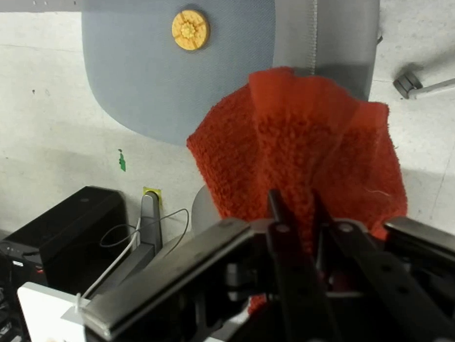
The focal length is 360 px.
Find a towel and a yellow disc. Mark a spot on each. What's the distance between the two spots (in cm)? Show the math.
Towel: pixel (303, 157), depth ≈ 16.3 cm
Yellow disc: pixel (189, 25), depth ≈ 67.2 cm
Difference in the image plane ≈ 29.7 cm
Depth difference = 67.2 - 16.3 = 50.9 cm
Straight-line distance = √(difference in the image plane² + depth difference²) = √(29.7² + 50.9²) = 58.9 cm
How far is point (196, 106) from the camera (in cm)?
75.0
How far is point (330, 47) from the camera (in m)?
0.24
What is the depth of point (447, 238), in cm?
11.8
